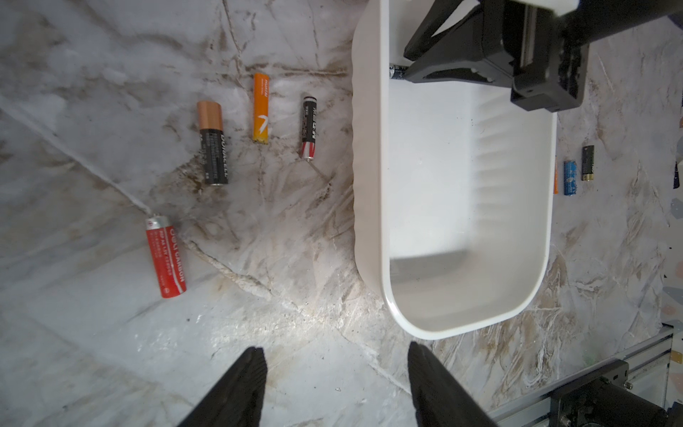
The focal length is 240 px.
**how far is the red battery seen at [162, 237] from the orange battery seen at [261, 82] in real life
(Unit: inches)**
4.5 in

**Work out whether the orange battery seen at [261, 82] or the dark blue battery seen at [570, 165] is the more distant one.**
the dark blue battery

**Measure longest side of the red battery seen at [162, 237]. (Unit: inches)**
1.9 in

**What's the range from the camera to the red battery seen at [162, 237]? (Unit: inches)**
5.8 in

